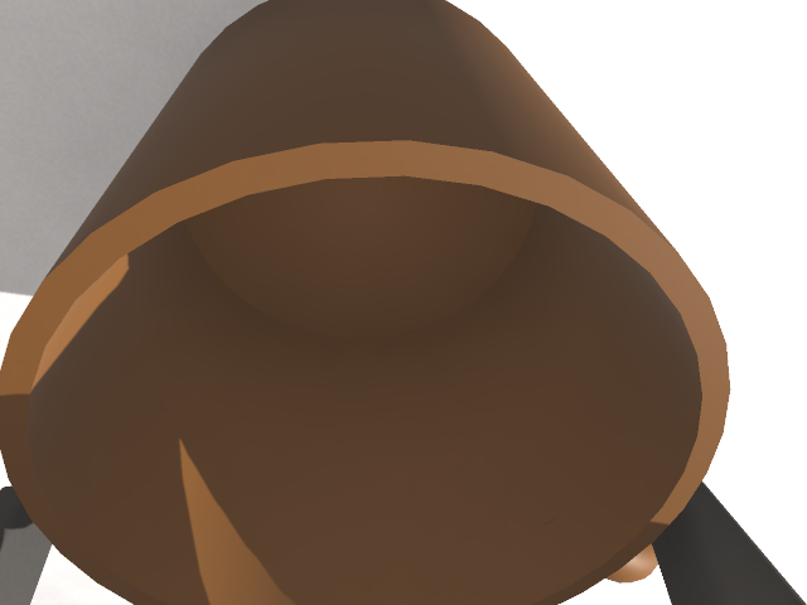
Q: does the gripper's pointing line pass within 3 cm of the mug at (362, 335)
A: Yes
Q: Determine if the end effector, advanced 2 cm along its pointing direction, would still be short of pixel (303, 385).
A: Yes
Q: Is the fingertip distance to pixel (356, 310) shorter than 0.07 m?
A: Yes
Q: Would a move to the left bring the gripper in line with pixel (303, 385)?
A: Yes
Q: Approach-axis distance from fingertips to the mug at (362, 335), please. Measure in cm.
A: 5.1
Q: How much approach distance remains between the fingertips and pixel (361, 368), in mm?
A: 40
